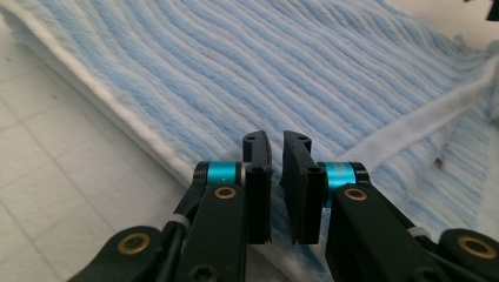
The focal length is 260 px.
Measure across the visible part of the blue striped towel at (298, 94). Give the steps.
Real size ≈ 27.4 cm
Edge pixels: (39, 39), (489, 135)
Apparent size = √((489 − 39)² + (135 − 39)²) = 460 px
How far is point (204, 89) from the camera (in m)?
0.132
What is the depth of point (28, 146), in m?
0.101
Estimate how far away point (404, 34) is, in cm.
20.8
